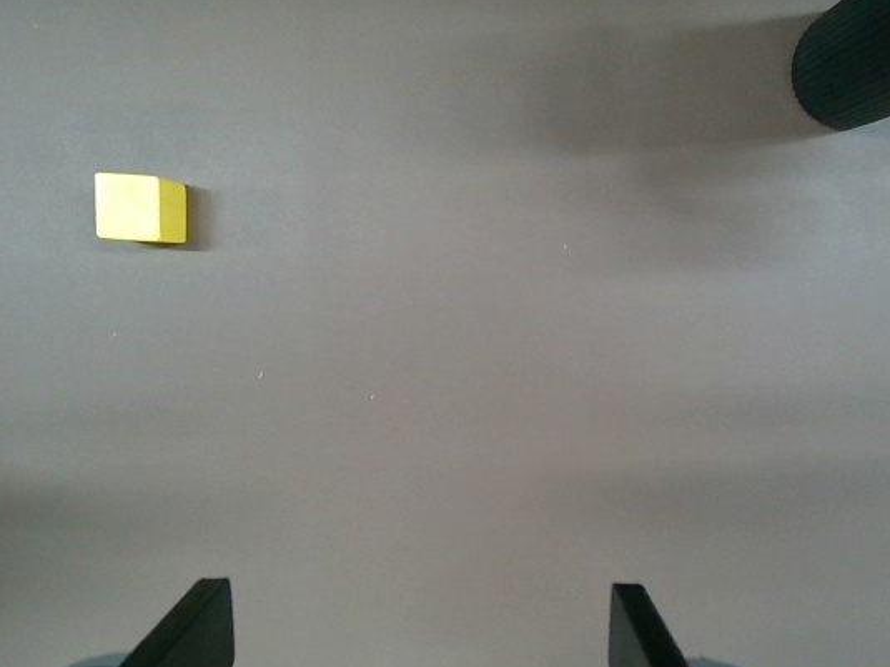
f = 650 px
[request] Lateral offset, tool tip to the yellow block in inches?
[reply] 9.3 in to the left
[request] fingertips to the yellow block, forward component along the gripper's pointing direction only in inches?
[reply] 13.5 in
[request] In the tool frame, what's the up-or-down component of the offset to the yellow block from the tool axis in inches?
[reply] 5.6 in up
